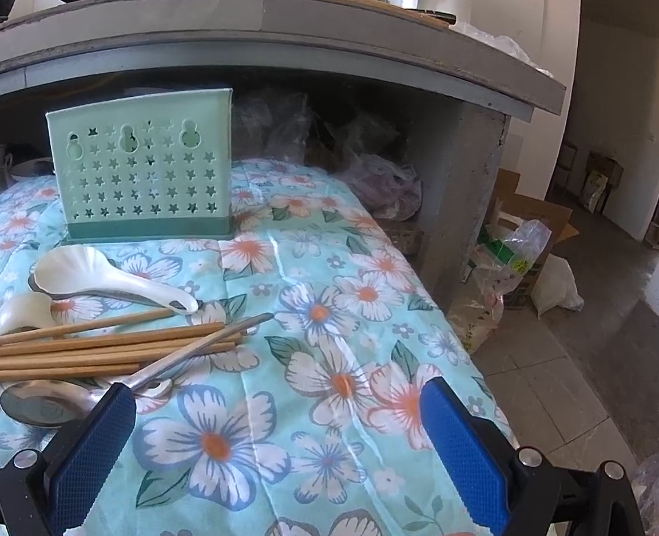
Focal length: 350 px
(1) The pale green utensil holder at <144, 173> farther than the metal spoon at <45, 404> by, in centimetres?
Solution: 14.7 centimetres.
(2) Find the distance between the metal spoon at <45, 404> and the counter at <356, 26>. (Unit: centimetres)
Solution: 55.1 centimetres.
(3) Which is the far one, the counter at <356, 26> or the surface at <224, 357>?
Solution: The counter at <356, 26>.
(4) Please determine whether the grey concrete shelf at <279, 41> is closer to the camera than the surface at <455, 432>.
Solution: No.
(5) 10 centimetres — is the surface at <365, 492> closer than that to the camera?
Solution: No.
(6) What's the z-distance of the surface at <218, 341> from the camera, in centimetres?
Solution: 20.9 centimetres.
